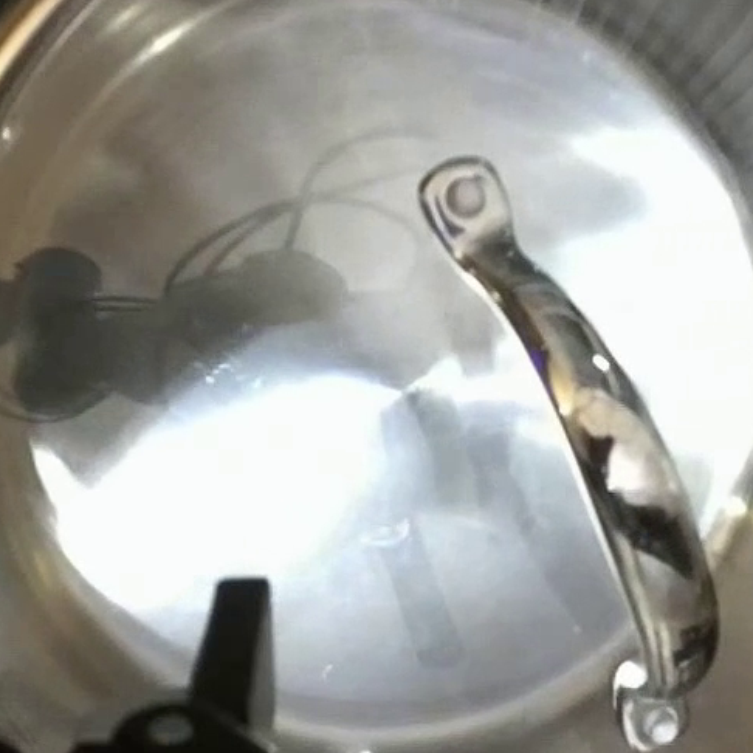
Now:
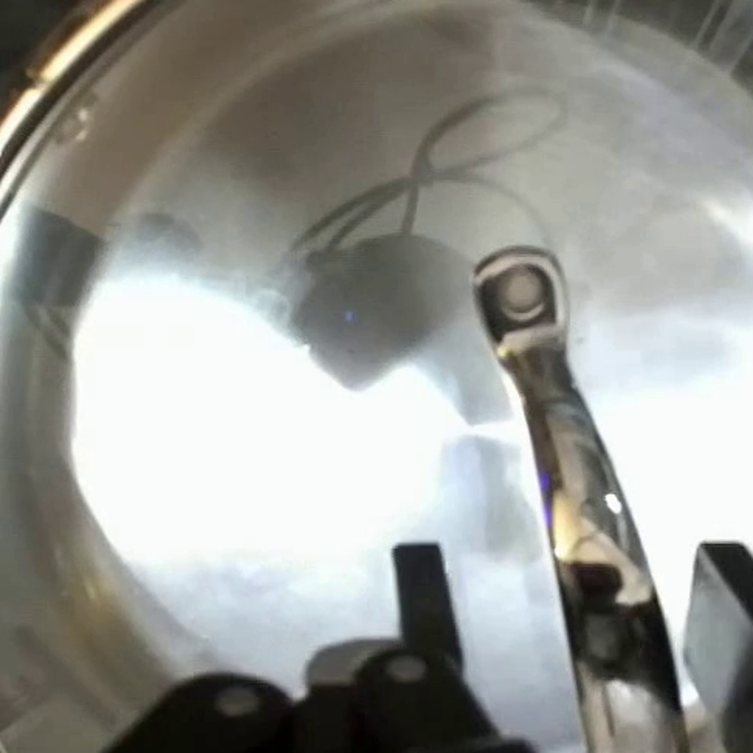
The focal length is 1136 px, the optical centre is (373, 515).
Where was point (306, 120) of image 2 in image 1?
[189, 131]
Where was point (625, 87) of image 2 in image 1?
[482, 51]
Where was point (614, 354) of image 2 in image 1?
hidden
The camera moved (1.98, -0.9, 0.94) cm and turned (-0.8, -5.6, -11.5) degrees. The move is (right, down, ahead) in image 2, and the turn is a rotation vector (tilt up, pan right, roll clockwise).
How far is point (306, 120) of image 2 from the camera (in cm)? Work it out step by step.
Match in image 1: (189, 131)
Lens distortion: small
Without the rotation = (189, 131) rotated by (0.8, 5.6, 11.5) degrees = (381, 98)
Disparity in x = 381 - 306 = 75 px
Pixels from centre = 381 - 373 = 8 px
Depth = (focal length × move right - pixels from centre × move ahead) / disparity = (1136 × 1.98 - 8 × 0.94) / 75 = (2249.28 - 7.52) / 75 = 2241.76 / 75 = 29.9 cm
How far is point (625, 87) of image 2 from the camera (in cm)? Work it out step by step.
Match in image 1: (482, 51)
Lens distortion: small
Without the rotation = (482, 51) rotated by (0.8, 5.6, 11.5) degrees = (691, 67)
Disparity in x = 691 - 625 = 66 px
Pixels from centre = 691 - 373 = 318 px
Depth = (focal length × move right - pixels from centre × move ahead) / disparity = (1136 × 1.98 - 318 × 0.94) / 66 = (2249.28 - 298.92) / 66 = 1950.36 / 66 = 29.6 cm
